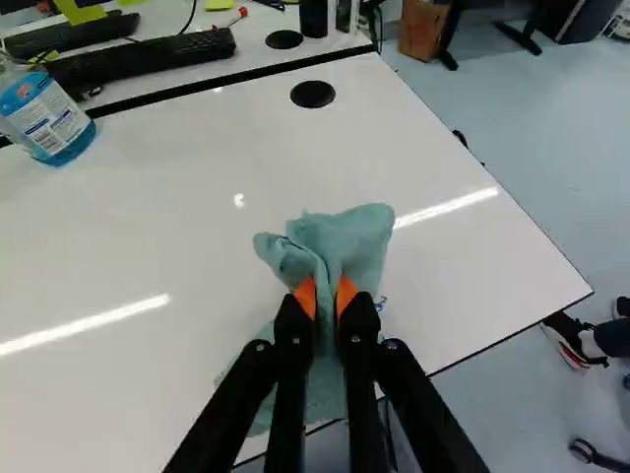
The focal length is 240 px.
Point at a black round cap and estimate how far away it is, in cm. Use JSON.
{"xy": [311, 94], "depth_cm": 46.4}
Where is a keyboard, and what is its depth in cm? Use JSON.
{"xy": [80, 73], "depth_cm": 45.1}
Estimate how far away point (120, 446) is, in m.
0.212
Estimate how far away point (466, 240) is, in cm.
31.5
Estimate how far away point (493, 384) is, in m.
0.897
